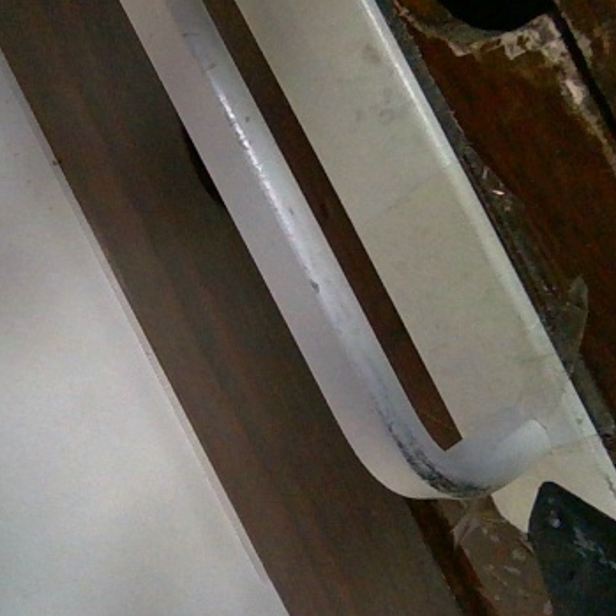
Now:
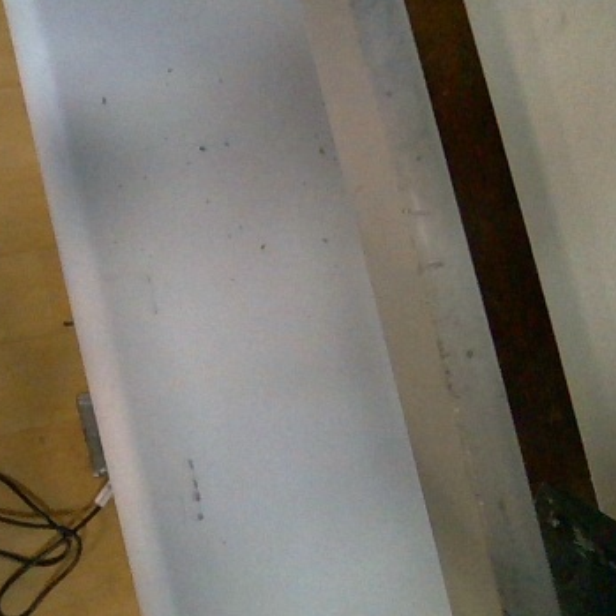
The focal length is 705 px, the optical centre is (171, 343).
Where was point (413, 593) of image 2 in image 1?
[142, 527]
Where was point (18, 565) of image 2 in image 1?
out of view
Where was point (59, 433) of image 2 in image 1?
out of view
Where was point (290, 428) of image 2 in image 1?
out of view
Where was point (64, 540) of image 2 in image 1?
out of view
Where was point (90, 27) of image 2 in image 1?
out of view
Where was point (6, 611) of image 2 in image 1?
out of view
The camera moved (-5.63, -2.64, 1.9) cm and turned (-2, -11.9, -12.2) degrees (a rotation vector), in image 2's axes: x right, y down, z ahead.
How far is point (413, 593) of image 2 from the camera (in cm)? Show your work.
Same point in image 1: (142, 527)
Lens distortion: small
With the camera's turn undone = (142, 527) rotated by (2, 11.9, 12.2) degrees = (252, 508)
Shift in x = 252 - 413 = -161 px
Pixels from centre = 252 - 171 = 81 px
Depth = (focal length · move right - pixels from centre · move ahead) / shift = (705 · (-5.63) - 81 · 1.9) / (-161) = (-3969.15 - 153.9) / (-161) = -4123.05 / (-161) = 25.6 cm
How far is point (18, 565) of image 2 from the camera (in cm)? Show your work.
Same point in image 1: out of view, so can't triangulate
Depth by eye ≈ 98.7 cm
